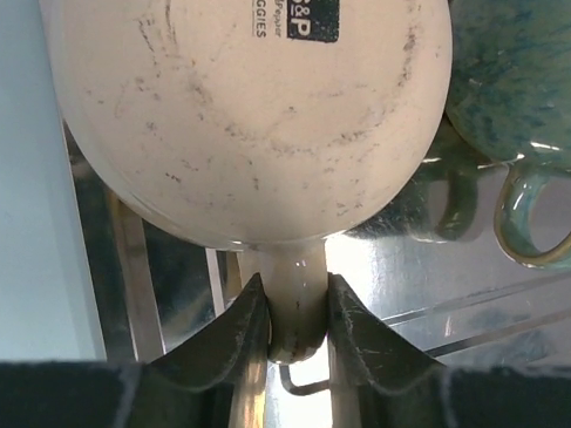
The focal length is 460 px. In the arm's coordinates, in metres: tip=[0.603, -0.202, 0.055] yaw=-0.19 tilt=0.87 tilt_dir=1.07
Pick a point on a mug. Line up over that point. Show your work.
Mug: pixel (252, 92)
Spot straight below the gripper: (299, 285)
Offset right in the picture ≈ -0.027 m
Offset up in the picture ≈ 0.048 m
Picture right, in the arm's axes = (cos(yaw), sin(yaw)) = (cos(-0.19), sin(-0.19)) = (0.982, -0.189)
Picture up, in the arm's axes = (-sin(yaw), cos(yaw)) = (0.189, 0.982)
Move = offset right × picture right + offset up × picture up = -0.027 × (0.982, -0.189) + 0.048 × (0.189, 0.982) = (-0.017, 0.052) m
Goal = tip + move = (0.603, -0.202) + (-0.017, 0.052) = (0.586, -0.150) m
Length of the move = √((-0.017)² + 0.052²) = 0.055 m
Already lined up (within 0.02 m)? 0.055 ≥ 0.02, so no
